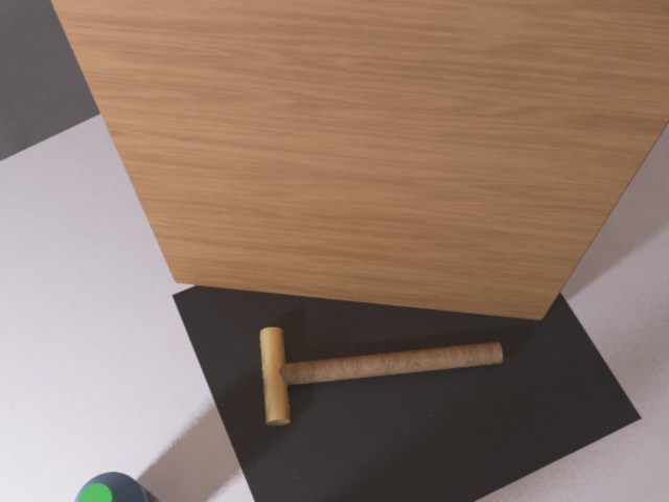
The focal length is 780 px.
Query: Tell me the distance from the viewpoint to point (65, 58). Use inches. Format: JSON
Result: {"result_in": 81.4}
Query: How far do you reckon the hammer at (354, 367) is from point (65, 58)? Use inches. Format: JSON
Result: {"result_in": 59.8}
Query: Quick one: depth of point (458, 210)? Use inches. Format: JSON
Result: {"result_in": 29.3}
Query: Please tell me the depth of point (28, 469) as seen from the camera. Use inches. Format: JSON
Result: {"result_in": 34.5}
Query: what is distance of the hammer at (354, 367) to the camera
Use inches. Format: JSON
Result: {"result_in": 35.5}
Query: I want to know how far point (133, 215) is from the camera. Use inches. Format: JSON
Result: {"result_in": 40.2}
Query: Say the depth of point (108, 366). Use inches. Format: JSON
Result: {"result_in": 36.6}
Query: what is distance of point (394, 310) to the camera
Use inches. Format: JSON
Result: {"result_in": 37.8}
